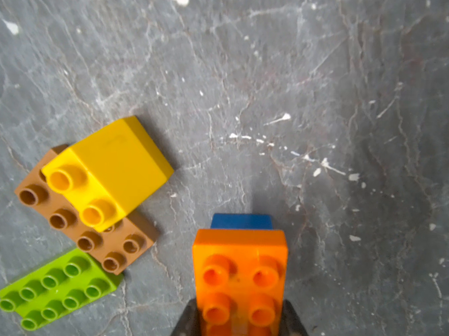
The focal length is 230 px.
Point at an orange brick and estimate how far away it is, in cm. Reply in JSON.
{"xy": [239, 259], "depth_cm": 7.5}
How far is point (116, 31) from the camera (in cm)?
9.6
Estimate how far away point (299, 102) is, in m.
0.11
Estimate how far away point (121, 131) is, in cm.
9.4
